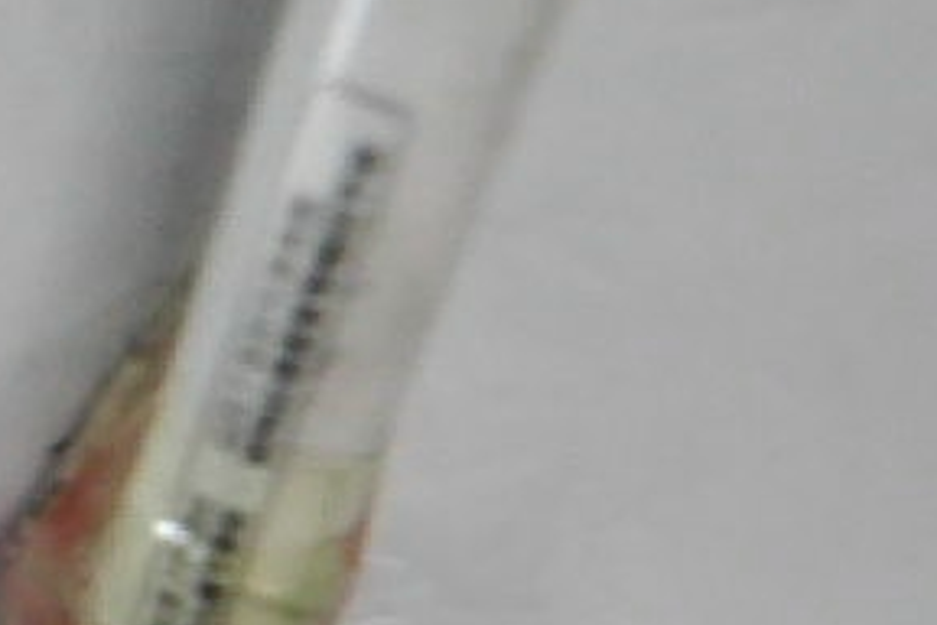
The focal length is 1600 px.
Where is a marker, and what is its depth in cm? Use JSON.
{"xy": [177, 568], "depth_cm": 11.0}
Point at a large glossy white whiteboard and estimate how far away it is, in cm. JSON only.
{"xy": [873, 502], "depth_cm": 16.4}
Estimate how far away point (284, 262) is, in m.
0.100
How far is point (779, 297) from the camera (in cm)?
14.4
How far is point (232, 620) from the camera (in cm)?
11.1
